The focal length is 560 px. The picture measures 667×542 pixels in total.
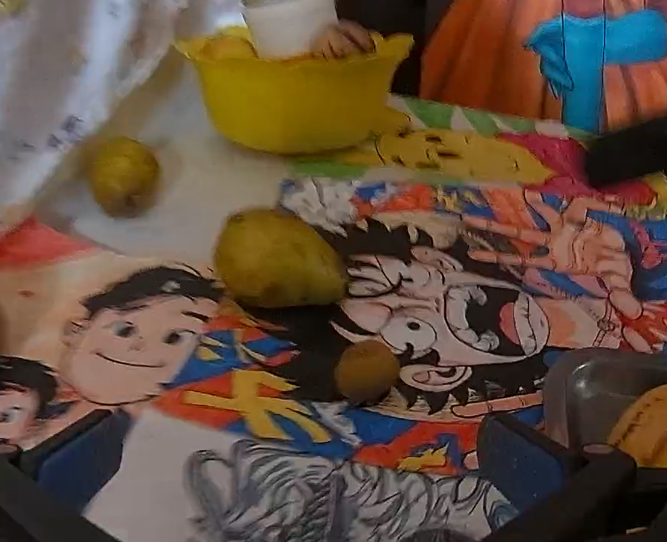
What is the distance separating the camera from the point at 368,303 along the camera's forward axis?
31.5 centimetres

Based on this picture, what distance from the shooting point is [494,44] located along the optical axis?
0.787 metres

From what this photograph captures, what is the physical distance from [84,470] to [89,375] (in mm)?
160

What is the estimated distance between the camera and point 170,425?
0.710 ft

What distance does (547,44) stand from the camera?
0.773 metres

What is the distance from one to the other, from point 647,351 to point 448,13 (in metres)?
0.657

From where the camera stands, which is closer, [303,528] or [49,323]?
[303,528]

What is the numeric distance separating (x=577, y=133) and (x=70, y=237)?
0.543 metres

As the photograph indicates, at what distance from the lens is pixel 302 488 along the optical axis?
20.1 centimetres

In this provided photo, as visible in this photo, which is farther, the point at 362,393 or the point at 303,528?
the point at 362,393

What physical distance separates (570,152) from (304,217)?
326 millimetres

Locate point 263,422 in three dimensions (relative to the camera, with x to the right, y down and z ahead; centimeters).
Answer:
(-2.9, 6.4, 22.8)

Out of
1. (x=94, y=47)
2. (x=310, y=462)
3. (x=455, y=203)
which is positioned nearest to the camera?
(x=310, y=462)

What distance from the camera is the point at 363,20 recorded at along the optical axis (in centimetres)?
79.7

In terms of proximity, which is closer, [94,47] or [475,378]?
[475,378]

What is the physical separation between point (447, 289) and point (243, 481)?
6.97 inches

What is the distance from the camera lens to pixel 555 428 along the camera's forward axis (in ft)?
0.724

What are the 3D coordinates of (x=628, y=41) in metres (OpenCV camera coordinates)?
(0.472, -0.363, 0.745)

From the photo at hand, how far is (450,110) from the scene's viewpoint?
619mm

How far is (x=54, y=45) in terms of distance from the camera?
300 millimetres

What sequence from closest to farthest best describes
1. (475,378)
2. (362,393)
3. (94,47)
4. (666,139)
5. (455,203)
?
(666,139), (362,393), (475,378), (94,47), (455,203)

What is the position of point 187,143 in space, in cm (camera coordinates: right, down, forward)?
(-13.9, -12.2, 51.3)

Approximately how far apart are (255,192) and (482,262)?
0.601 feet
